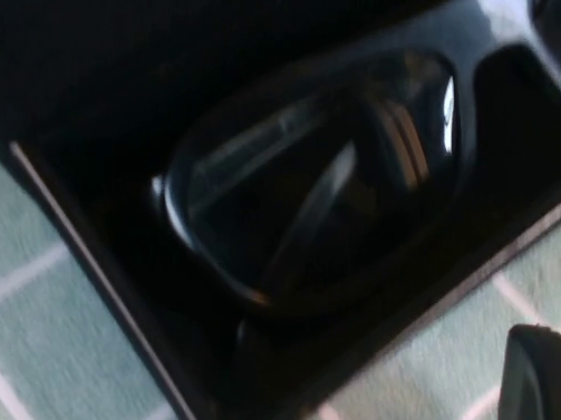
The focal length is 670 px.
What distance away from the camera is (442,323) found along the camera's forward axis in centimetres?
14.6

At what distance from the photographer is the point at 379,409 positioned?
0.463 ft

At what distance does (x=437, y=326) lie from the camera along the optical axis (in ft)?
0.479

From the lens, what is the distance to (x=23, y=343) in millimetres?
147

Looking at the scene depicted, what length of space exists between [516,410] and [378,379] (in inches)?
1.68

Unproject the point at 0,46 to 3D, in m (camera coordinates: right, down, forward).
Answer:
(-0.044, -0.026, 0.111)

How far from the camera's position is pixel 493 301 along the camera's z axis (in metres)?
0.148

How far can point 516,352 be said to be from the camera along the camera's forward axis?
0.106 metres

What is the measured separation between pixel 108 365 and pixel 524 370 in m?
0.087

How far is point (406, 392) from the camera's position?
0.142 meters

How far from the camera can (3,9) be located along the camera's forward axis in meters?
0.108

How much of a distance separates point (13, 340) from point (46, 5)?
74 mm

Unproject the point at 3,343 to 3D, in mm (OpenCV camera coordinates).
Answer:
(-59, 29, 147)

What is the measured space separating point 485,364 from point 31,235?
0.104 m

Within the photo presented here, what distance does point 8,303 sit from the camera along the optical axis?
150 millimetres

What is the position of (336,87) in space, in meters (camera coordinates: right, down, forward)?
(0.010, -0.022, 0.120)
